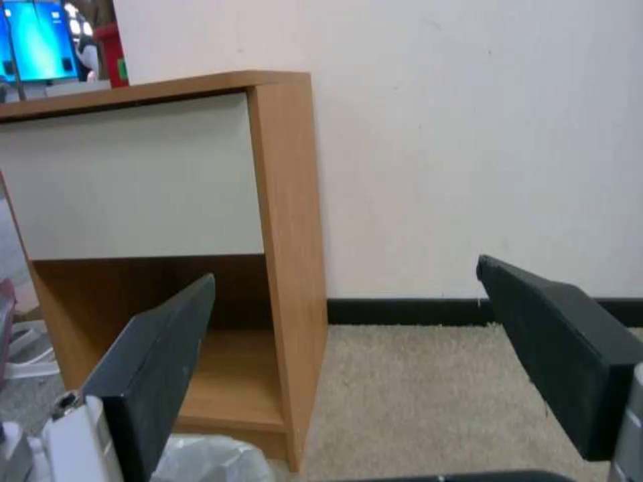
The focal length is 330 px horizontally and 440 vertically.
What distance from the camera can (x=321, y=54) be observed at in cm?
66.3

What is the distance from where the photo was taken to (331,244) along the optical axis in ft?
2.544

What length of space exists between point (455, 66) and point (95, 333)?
78.4 centimetres

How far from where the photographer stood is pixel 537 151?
0.662 metres

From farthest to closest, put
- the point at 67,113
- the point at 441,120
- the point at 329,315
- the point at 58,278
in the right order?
the point at 329,315 > the point at 441,120 > the point at 58,278 > the point at 67,113

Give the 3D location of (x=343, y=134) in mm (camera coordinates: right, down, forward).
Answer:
(45, -176, 702)

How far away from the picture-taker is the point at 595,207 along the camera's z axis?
67.8 centimetres

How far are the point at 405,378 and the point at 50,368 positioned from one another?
2.712 ft

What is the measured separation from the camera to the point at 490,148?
0.672m

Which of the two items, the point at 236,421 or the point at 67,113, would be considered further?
the point at 236,421

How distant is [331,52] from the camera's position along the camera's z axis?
66.0 cm

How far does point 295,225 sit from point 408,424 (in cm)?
33.9

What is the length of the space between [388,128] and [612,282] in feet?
1.844

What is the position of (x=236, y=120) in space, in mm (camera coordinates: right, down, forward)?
(-100, -108, 382)

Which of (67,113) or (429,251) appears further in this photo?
(429,251)

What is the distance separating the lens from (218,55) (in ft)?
2.261

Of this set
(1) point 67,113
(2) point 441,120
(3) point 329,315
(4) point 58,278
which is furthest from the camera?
(3) point 329,315

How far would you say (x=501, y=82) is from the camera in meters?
0.636

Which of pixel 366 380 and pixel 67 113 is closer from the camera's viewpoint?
pixel 67 113

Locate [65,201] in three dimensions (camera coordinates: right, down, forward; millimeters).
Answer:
(-360, -45, 452)

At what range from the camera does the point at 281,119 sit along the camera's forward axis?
468 millimetres

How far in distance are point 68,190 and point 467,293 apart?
778mm

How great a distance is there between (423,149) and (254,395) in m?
0.496
